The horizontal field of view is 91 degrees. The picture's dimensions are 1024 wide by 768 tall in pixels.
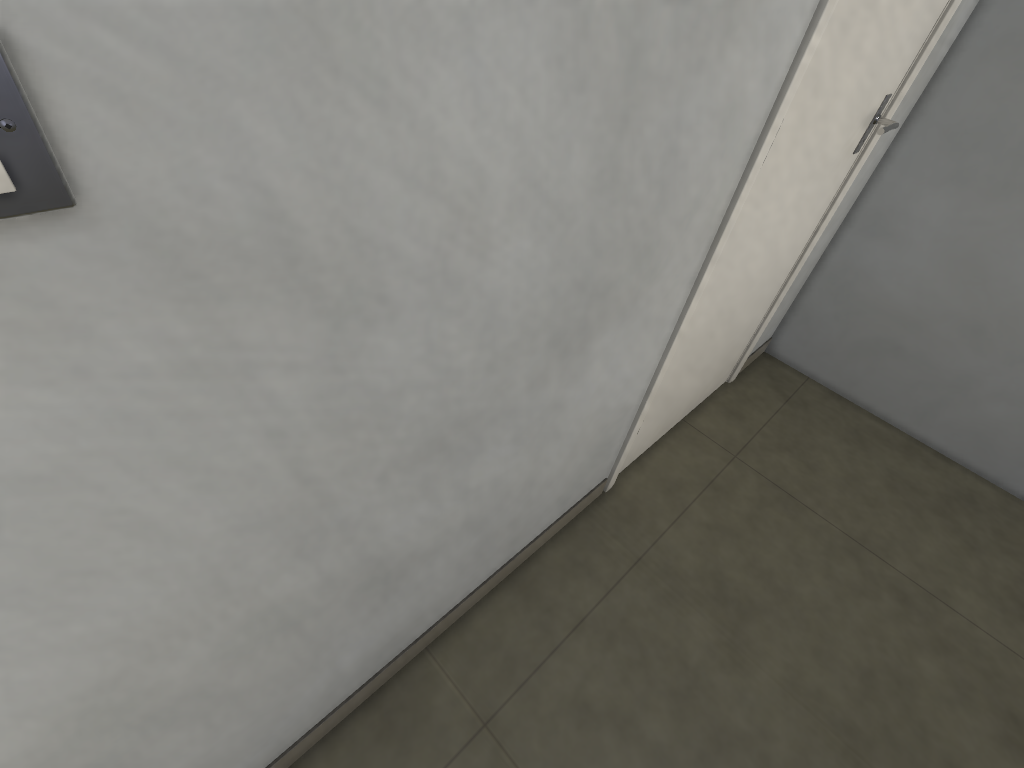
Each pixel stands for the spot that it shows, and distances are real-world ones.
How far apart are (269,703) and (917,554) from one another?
1.84m

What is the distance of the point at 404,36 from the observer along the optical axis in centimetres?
34.8

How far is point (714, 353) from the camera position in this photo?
1627mm

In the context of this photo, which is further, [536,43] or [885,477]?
[885,477]

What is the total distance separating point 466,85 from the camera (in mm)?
405

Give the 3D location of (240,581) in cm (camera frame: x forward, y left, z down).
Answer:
(56.7, 30.7, 22.3)

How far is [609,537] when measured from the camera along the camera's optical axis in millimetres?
1482

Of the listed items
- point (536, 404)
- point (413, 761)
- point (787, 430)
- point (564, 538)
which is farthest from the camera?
point (787, 430)

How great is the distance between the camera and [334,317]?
0.45 metres

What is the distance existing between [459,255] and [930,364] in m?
2.08

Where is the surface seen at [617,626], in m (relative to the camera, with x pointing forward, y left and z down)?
(1.296, -0.272, 0.626)

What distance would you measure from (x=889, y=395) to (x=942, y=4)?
1.32 meters

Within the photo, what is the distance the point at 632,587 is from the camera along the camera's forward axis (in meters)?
1.38

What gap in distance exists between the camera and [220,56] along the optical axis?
28.3 cm

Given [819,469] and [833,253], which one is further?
[833,253]

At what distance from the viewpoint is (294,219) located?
368 millimetres

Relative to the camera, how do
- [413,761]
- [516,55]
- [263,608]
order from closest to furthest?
1. [516,55]
2. [263,608]
3. [413,761]

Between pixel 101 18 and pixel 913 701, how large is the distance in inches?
72.93

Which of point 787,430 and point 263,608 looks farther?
point 787,430

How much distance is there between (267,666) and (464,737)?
560mm

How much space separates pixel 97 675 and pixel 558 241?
2.199ft

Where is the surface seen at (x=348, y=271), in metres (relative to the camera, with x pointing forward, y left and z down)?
(0.428, 0.139, -0.096)

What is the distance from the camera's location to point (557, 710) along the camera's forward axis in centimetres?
114.0
